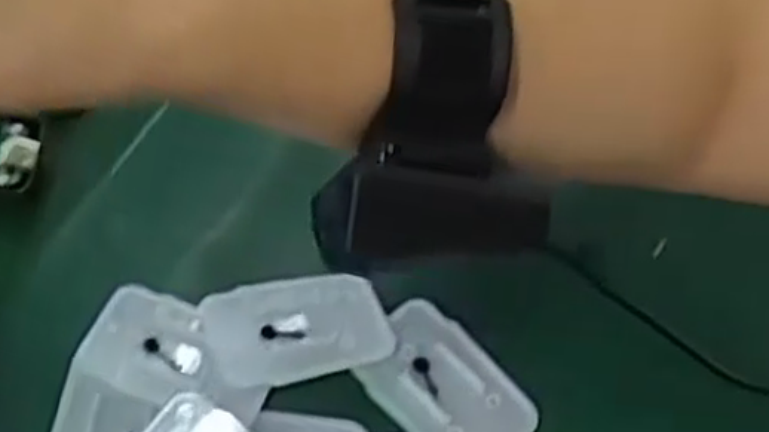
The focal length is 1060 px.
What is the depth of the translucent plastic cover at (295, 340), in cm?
41.0
